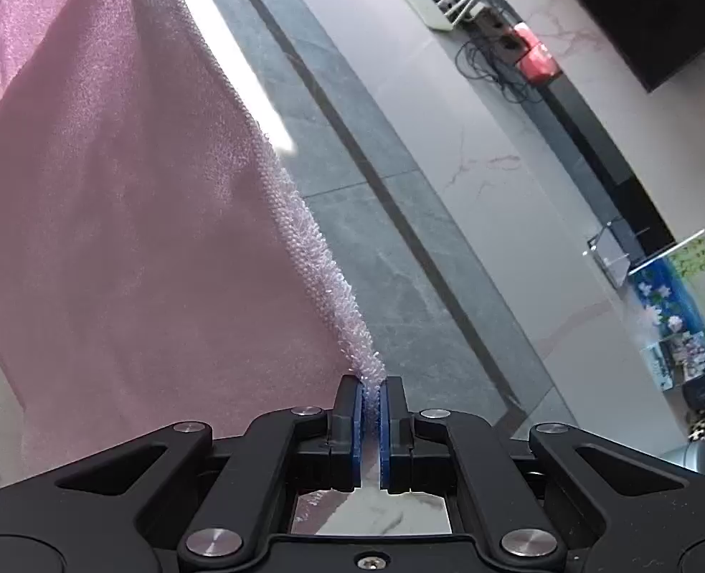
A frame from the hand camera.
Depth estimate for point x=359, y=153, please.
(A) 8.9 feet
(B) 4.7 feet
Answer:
B
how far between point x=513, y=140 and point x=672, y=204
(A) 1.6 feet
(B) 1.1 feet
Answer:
A
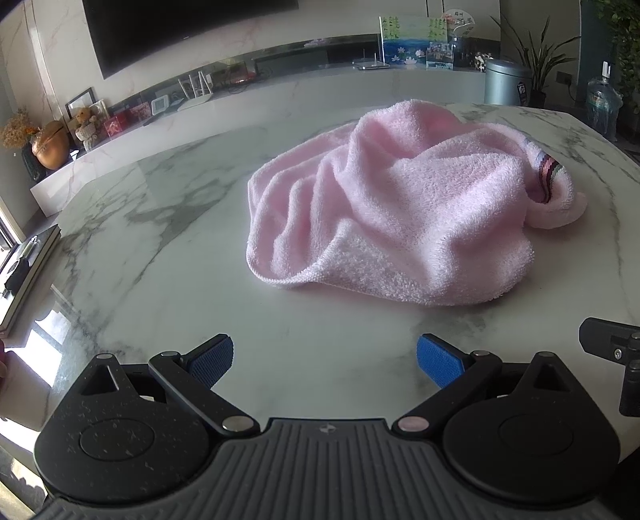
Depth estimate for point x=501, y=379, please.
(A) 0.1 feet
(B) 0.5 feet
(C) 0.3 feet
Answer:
C
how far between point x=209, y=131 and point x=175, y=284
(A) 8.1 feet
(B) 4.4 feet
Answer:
B
